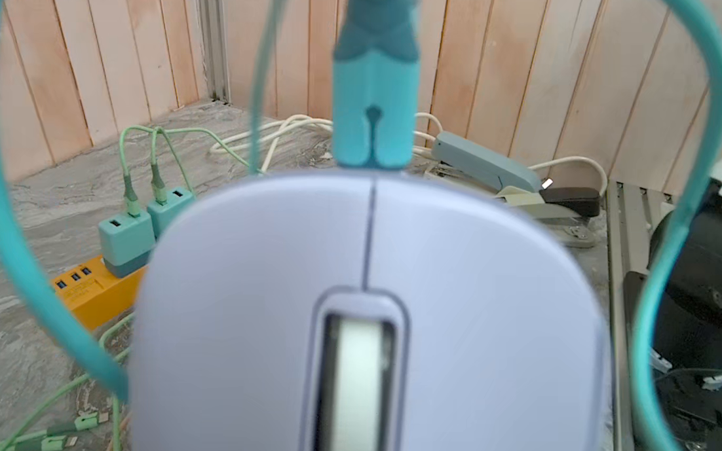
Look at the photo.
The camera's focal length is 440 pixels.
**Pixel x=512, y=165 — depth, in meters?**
Approx. 0.564 m.

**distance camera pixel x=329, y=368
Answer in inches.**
Approx. 2.5 in.

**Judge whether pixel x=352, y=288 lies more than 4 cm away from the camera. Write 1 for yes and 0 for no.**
1

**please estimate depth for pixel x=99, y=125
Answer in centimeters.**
Approx. 66.7 cm.

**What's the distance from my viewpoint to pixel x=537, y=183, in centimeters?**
Approx. 54.8 cm.

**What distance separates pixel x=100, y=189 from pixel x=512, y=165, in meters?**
Approx. 0.525 m.

